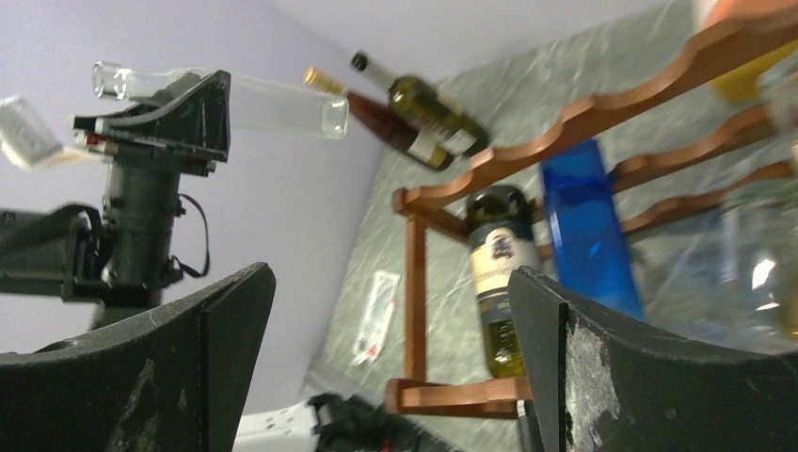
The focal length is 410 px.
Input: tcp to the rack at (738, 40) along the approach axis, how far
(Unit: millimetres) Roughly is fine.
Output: 179
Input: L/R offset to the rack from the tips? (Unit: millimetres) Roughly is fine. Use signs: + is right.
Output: 220
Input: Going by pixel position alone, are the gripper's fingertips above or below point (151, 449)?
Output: above
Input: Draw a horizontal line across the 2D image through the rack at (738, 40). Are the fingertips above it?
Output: no
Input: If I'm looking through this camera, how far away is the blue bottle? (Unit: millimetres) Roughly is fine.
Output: 350
